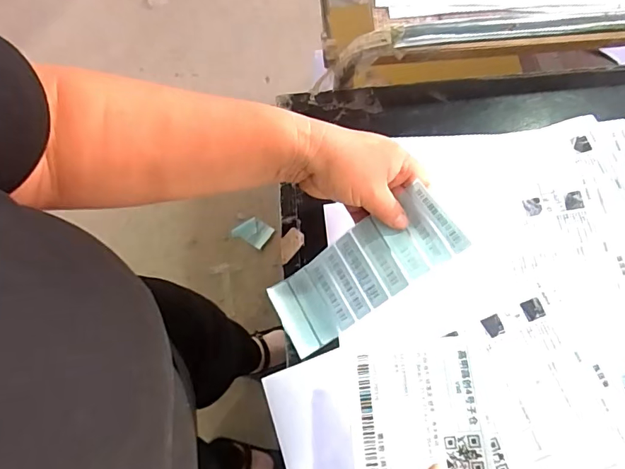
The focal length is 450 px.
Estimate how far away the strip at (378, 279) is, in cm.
40.6
